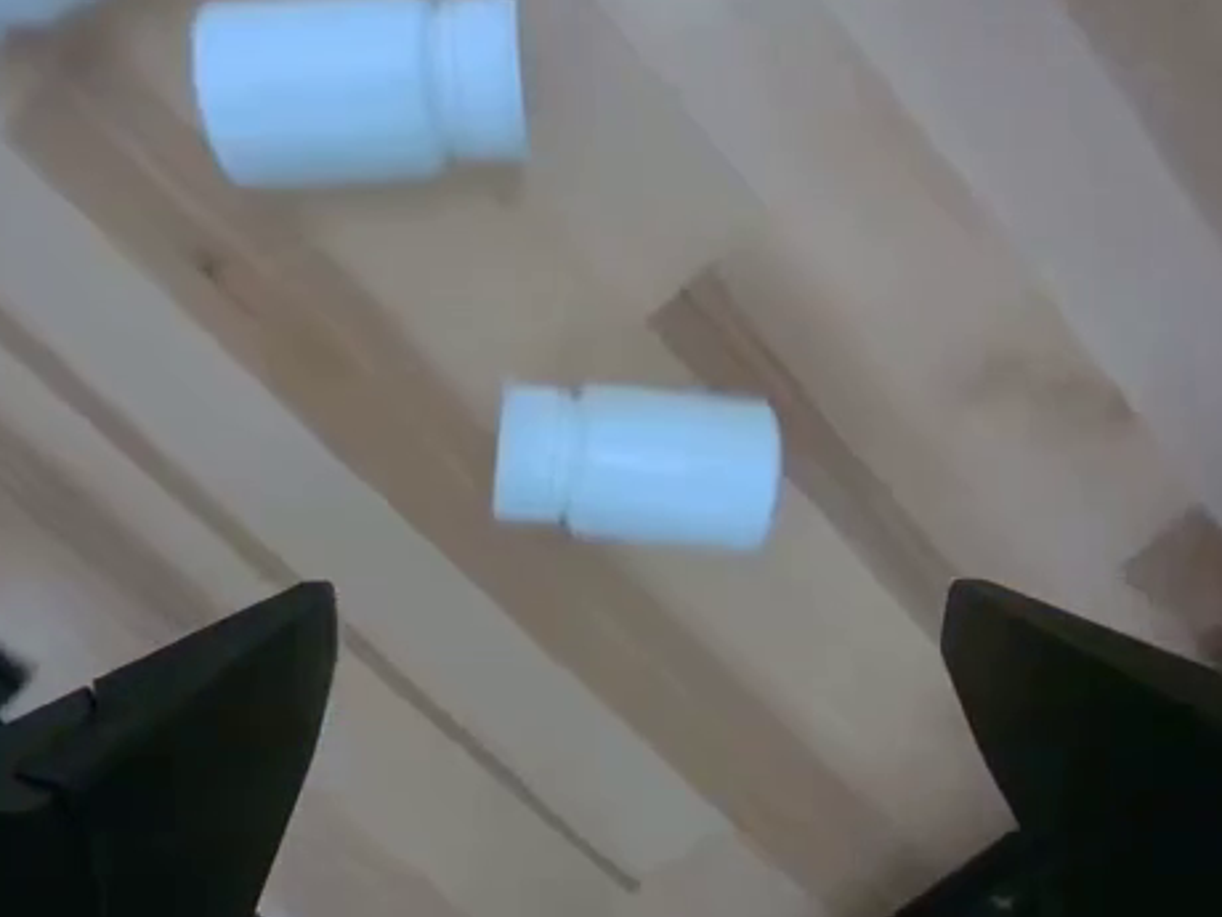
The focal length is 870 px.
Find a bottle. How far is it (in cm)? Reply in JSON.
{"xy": [638, 466], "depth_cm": 21.1}
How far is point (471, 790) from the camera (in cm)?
28.0
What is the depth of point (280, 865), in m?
0.287
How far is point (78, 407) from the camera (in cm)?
24.1
